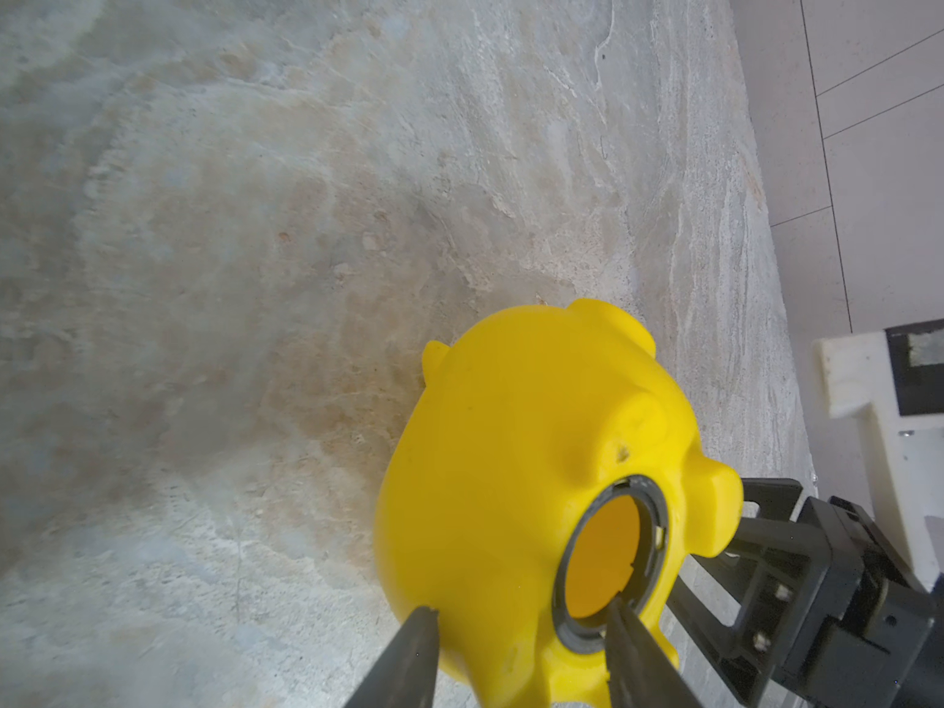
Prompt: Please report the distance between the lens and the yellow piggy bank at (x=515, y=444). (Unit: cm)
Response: 9cm.

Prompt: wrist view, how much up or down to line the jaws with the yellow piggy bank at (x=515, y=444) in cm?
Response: 3cm up.

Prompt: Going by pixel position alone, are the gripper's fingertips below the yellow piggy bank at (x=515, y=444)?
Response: Yes.

